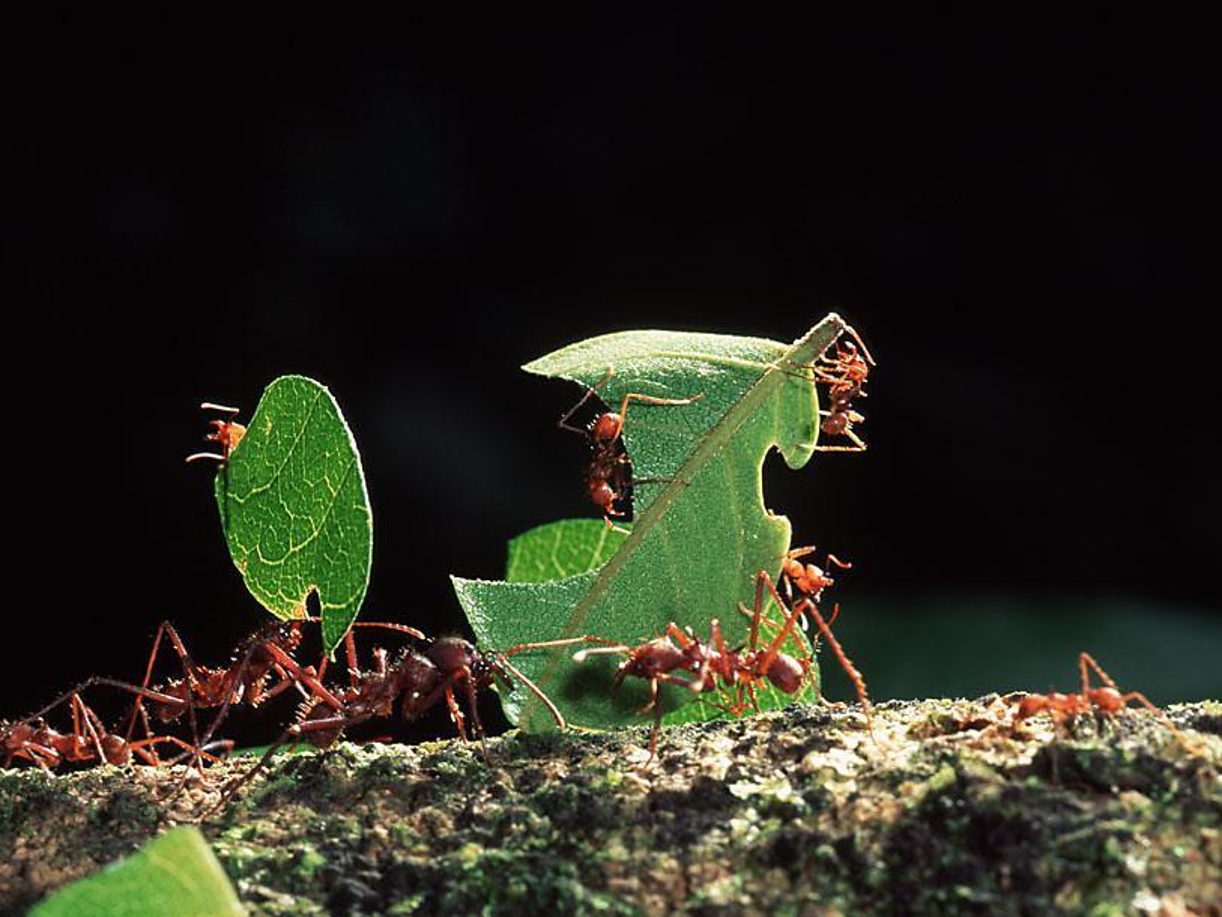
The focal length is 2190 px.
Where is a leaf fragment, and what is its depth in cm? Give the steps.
Position in the image: (671, 513)
Endpoints: (544, 729), (833, 314)
Apparent span = sqrt((833 - 544)**2 + (729 - 314)**2) = 506 px
Real span ~ 2.3 cm
Depth = focal length * real span / apparent span = 2190 * 2.3 / 506 = 10.0 cm
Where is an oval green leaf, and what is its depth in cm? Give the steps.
Position in the image: (298, 505)
Endpoints: (283, 376), (328, 647)
Apparent span = sqrt((328 - 283)**2 + (647 - 376)**2) = 275 px
Real span ~ 1.2 cm
Depth = focal length * real span / apparent span = 2190 * 1.2 / 275 = 9.6 cm
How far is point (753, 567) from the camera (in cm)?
9.9
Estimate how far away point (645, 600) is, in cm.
9.9
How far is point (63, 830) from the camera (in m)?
0.084
